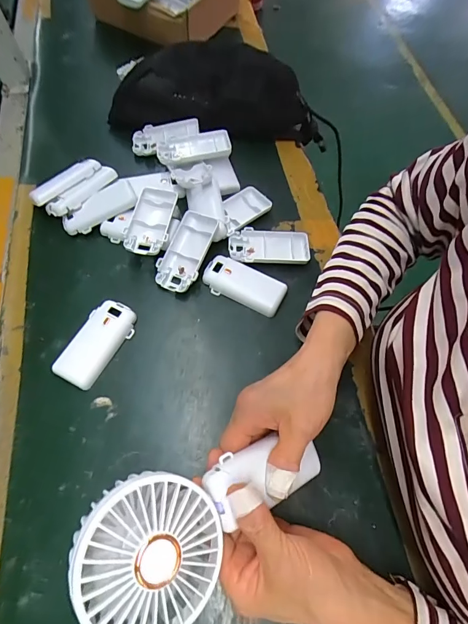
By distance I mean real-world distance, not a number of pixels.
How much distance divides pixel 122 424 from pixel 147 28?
69.2cm

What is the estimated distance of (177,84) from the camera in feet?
1.69

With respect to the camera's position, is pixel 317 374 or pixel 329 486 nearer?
pixel 317 374

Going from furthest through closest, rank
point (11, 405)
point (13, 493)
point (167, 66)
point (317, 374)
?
point (167, 66)
point (11, 405)
point (13, 493)
point (317, 374)

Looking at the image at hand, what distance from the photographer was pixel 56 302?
0.40 meters

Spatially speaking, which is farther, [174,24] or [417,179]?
[174,24]

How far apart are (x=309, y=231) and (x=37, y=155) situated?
0.52 m

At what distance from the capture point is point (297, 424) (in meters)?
0.25

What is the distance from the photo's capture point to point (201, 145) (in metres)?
0.50

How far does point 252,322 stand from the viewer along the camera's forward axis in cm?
40.2

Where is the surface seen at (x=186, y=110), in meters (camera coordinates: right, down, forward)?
(-0.069, -0.291, 0.521)

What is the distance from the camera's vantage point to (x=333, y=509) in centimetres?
32.1

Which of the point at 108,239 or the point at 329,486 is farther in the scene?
the point at 108,239

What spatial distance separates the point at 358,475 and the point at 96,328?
294 millimetres

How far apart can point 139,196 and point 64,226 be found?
9.9cm

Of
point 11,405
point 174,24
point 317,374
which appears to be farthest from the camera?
point 174,24

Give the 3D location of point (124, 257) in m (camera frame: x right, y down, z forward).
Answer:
(-0.130, -0.066, 0.430)

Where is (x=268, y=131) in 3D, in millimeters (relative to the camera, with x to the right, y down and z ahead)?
(54, -285, 570)

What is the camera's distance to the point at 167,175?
476 mm

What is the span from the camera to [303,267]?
0.43m

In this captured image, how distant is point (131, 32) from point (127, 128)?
0.946 feet

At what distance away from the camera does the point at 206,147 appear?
1.625 feet

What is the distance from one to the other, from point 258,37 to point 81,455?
2.789 ft
